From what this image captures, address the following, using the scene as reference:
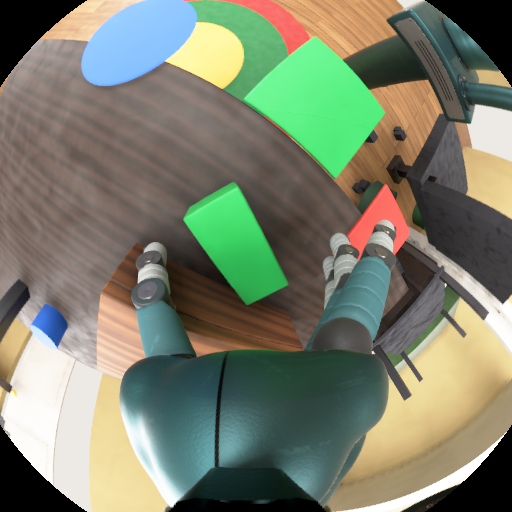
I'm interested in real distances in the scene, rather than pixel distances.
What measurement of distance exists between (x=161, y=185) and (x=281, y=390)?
158 millimetres

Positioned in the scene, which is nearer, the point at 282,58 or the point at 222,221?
the point at 222,221

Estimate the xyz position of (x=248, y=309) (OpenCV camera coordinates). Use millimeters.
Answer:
(-8, 55, 186)

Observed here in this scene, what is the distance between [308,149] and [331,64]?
98 mm

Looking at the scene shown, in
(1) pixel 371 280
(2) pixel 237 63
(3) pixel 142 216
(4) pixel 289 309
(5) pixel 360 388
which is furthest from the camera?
(2) pixel 237 63

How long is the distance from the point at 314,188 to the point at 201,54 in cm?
102.1

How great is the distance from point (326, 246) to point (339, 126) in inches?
5.04

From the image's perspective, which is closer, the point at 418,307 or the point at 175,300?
the point at 175,300

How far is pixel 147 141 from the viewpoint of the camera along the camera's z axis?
111 mm

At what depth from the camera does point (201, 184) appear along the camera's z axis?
140mm

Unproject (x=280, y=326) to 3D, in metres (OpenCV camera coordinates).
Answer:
(0.028, 0.079, 0.196)

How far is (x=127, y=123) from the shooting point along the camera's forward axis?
0.098 meters

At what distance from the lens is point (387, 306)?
31.0cm

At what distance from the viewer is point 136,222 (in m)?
0.142

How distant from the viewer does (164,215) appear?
0.146m

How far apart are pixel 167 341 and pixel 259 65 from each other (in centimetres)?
110.7

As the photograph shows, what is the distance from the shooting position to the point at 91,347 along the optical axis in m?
0.214

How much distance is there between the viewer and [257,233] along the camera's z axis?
0.137 meters

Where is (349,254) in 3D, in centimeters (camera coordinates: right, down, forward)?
(6.1, -0.1, 11.1)

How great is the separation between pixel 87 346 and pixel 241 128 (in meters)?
0.415

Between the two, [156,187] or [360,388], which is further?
[156,187]

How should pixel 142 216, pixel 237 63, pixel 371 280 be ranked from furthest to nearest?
pixel 237 63, pixel 142 216, pixel 371 280

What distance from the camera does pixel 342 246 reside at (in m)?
0.119
